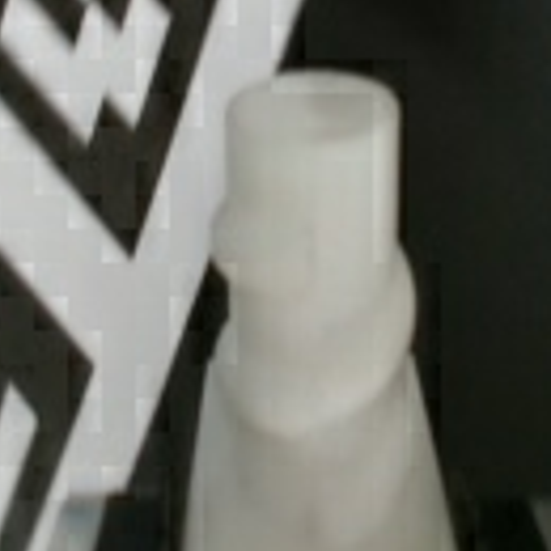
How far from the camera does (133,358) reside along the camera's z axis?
11.6cm

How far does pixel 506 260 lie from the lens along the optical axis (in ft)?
0.329

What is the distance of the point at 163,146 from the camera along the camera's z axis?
0.109 metres

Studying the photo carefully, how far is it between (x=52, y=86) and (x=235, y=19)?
0.106 ft

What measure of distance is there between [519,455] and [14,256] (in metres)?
0.086

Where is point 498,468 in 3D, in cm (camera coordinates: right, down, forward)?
(3.5, 1.7, 10.6)

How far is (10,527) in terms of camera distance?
127 millimetres

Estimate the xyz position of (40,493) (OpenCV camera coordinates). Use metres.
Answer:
(-0.043, 0.022, 0.124)

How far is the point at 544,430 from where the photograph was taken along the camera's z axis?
0.103 m

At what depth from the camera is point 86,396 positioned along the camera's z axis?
11.9cm

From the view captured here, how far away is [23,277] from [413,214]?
0.067 m

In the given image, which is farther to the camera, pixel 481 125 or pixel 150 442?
pixel 150 442

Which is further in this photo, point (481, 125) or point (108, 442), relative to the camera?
point (108, 442)

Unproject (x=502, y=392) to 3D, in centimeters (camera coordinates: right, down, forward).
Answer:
(3.5, 1.0, 10.4)

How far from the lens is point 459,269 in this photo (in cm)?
10.2

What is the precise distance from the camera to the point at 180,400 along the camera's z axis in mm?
115

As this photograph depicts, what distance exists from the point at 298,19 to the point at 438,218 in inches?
1.07

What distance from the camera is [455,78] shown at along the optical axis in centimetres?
9.7
